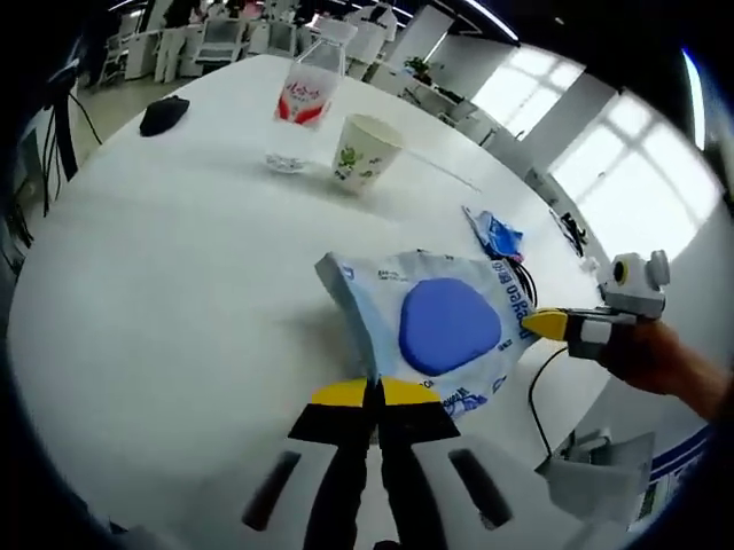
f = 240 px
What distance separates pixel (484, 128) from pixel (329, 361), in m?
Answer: 3.670 m
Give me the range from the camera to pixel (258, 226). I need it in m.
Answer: 0.194 m
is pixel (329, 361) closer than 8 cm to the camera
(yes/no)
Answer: no
